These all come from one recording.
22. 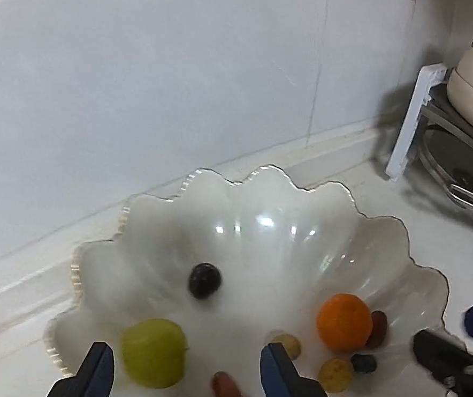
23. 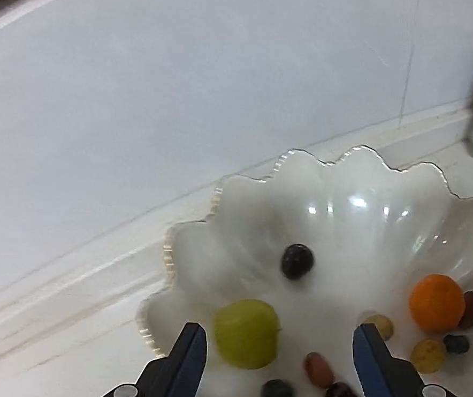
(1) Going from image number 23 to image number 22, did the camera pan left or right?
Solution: right
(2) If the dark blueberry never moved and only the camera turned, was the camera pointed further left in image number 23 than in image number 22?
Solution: yes
